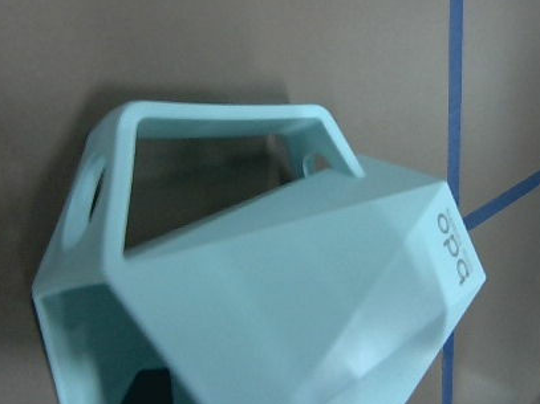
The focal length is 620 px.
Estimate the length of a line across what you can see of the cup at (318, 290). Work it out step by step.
Actual span ~ 12.0 cm
Endpoints: (33, 285), (476, 293)
Span in the image = sqrt((476 - 33)**2 + (293 - 285)**2) = 443 px
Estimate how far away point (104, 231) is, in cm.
12.6
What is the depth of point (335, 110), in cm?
21.9
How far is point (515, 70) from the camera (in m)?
0.310
